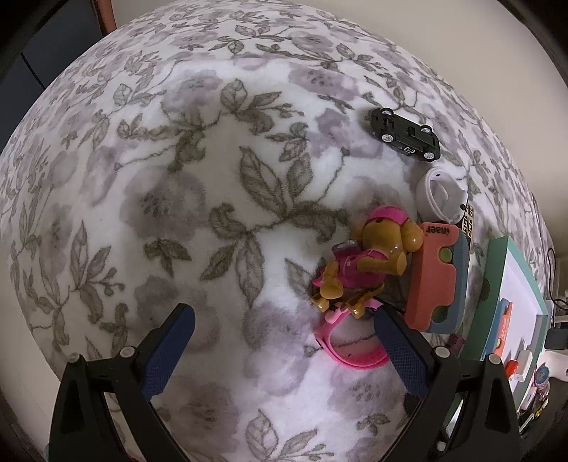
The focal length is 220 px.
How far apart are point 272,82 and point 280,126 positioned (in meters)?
0.060

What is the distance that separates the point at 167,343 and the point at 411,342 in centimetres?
10.3

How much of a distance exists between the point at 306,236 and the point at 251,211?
0.040 m

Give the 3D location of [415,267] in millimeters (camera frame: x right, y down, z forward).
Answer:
(81, 14, 116)

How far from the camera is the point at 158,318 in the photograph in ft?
0.396

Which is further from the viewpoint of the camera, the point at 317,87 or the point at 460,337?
the point at 317,87

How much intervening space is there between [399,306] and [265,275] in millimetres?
102

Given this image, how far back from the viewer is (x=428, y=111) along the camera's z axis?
0.630 feet

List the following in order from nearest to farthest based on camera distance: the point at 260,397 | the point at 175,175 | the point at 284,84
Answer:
the point at 260,397
the point at 175,175
the point at 284,84

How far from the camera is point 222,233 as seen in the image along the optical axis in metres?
0.136

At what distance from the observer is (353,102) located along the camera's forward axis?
173mm

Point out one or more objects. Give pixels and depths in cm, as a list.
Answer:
- pink strap (351,352): 13.1 cm
- orange-and-blue case (435,277): 10.6 cm
- white round lid (440,195): 16.6 cm
- black toy car (405,133): 14.9 cm

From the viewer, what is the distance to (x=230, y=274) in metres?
0.132

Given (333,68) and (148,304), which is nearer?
(148,304)

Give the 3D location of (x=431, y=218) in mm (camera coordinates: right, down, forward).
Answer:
(121, -21, 147)

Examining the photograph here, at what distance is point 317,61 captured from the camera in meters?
0.185

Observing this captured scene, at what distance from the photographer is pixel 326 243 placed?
5.64 inches

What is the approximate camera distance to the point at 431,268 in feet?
0.355
